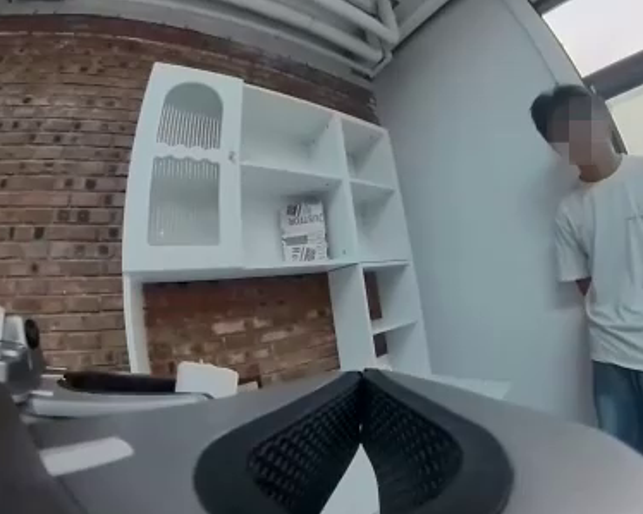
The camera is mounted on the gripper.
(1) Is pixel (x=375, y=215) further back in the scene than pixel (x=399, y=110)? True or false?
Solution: False.
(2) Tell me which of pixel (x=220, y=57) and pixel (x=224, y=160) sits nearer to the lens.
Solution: Pixel (x=224, y=160).
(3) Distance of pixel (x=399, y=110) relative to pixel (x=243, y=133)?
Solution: Around 99.6 centimetres.
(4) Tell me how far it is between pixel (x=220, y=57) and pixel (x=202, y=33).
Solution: Around 21.2 centimetres.
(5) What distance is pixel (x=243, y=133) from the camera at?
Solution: Around 103.7 centimetres.
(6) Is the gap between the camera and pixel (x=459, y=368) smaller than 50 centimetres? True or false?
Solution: False.
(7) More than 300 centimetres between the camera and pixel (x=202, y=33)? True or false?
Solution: False.
